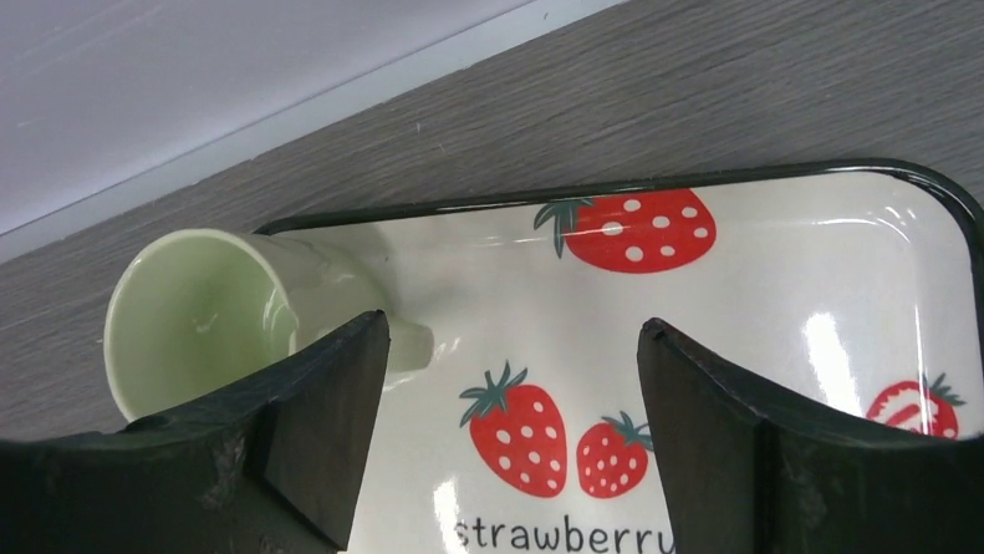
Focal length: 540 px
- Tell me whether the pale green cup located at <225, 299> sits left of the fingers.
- Yep.
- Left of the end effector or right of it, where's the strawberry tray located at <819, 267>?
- Right.
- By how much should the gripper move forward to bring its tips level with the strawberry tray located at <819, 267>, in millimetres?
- 62 mm.
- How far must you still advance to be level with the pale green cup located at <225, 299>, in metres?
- 0.059 m.
